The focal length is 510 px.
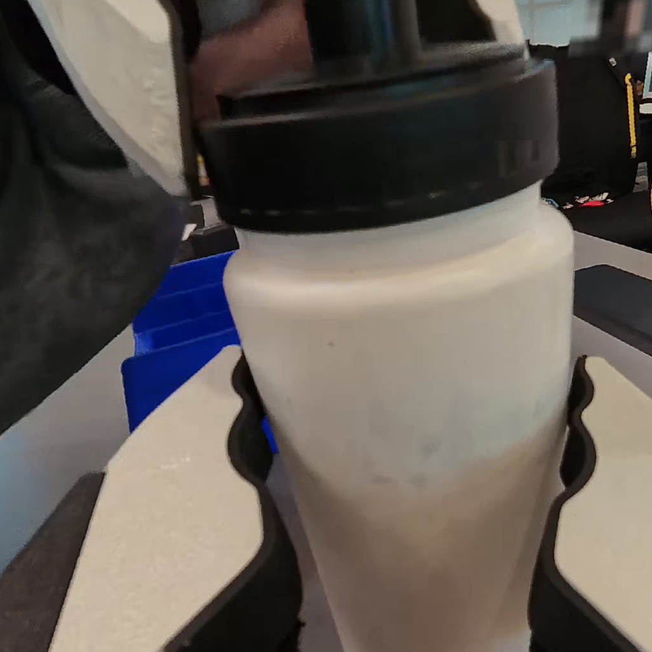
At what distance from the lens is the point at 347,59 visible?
0.272 feet

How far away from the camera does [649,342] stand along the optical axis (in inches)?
15.62

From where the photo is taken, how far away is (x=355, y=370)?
8.7 centimetres

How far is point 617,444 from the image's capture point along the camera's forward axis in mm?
83

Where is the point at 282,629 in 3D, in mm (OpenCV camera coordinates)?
(-6, 46, 74)

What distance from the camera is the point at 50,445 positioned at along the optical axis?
45.7cm

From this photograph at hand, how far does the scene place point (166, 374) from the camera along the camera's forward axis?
1.049ft

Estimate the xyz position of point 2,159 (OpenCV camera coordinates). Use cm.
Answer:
(-10.1, -5.0, 20.0)

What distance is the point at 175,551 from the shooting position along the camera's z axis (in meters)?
0.07

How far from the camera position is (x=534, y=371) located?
0.295 ft

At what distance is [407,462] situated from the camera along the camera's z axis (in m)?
0.09

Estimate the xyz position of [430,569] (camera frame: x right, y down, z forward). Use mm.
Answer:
(23, 54, 103)
